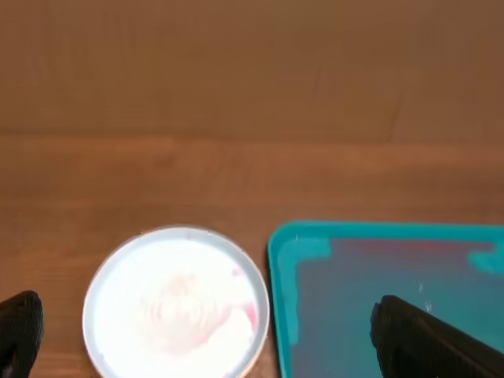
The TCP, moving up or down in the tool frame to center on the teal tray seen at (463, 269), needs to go 0.191 m down.
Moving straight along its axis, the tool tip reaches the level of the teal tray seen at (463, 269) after 0.252 m.
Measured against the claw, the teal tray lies right.
